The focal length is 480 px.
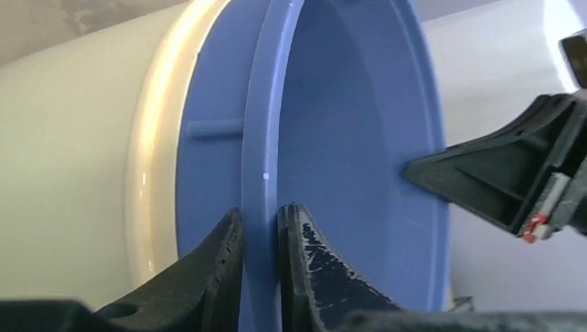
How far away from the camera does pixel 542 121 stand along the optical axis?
310 millimetres

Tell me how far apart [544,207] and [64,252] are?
0.273 m

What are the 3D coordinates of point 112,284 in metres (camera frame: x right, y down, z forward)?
(-0.065, 0.042, 0.174)

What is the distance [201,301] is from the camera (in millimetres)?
78

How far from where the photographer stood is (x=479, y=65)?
0.563 metres

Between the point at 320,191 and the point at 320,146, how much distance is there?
0.030 metres

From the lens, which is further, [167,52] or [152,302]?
[167,52]

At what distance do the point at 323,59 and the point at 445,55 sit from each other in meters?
0.347

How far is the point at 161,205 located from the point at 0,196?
9.6cm

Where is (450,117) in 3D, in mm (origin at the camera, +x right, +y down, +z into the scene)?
(199, -62, 603)

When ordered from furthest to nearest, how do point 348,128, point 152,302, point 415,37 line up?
1. point 348,128
2. point 415,37
3. point 152,302

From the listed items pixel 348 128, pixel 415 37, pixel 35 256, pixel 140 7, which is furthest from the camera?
pixel 140 7

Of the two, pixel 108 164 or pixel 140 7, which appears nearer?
pixel 108 164

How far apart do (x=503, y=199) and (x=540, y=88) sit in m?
0.271

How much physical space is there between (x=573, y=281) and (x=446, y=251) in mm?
513

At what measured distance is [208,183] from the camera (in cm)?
14.9

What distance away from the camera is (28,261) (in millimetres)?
198

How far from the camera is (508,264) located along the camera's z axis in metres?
0.783

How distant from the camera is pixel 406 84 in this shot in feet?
1.042

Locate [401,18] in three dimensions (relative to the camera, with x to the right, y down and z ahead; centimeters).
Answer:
(6.5, -9.0, 28.4)

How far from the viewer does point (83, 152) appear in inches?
7.05

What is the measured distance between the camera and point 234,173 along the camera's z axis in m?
0.144

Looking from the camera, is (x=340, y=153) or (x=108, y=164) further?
(x=340, y=153)
